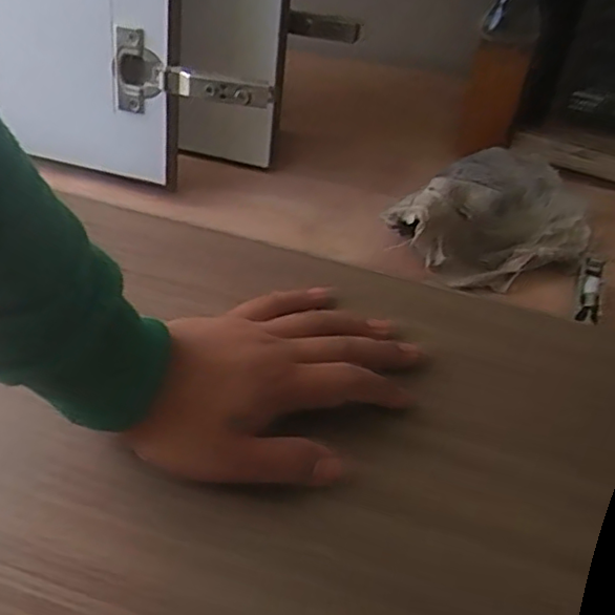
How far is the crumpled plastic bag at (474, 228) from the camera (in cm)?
50.3
